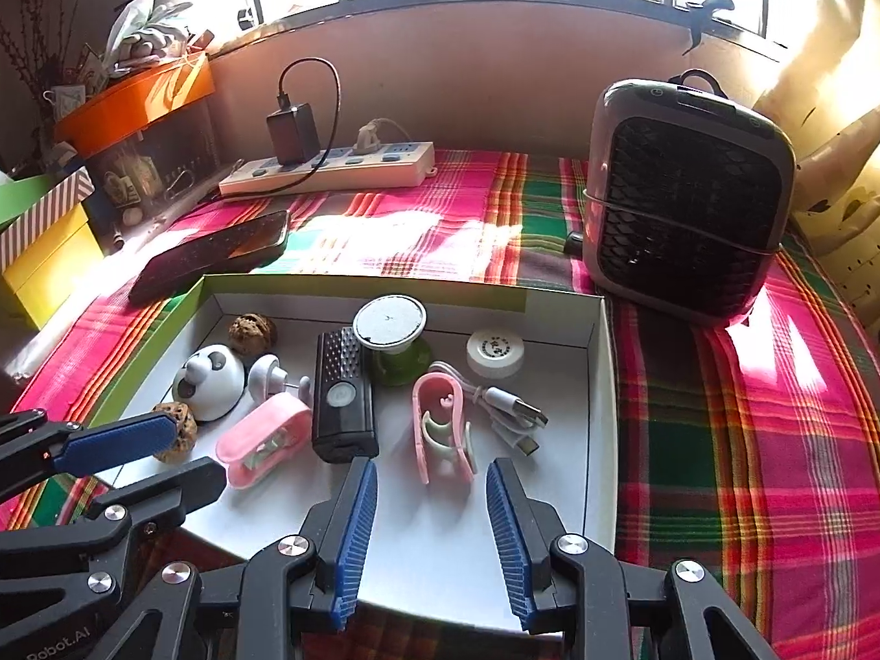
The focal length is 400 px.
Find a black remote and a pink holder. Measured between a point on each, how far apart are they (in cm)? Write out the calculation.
Black remote: pixel (342, 397), depth: about 16.5 cm
Pink holder: pixel (277, 426), depth: about 15.9 cm
Difference in the image plane: about 3.0 cm
Depth difference = 16.5 - 15.9 = 0.6 cm
Straight-line distance = sqrt(difference in the image plane^2 + depth difference^2) = sqrt(3.0^2 + 0.6^2) = 3.1 cm
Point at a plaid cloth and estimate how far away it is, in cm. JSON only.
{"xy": [767, 438], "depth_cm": 14.9}
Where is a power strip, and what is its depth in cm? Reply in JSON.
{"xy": [393, 166], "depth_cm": 34.5}
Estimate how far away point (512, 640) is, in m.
0.115
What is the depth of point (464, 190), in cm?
34.4
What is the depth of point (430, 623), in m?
0.123
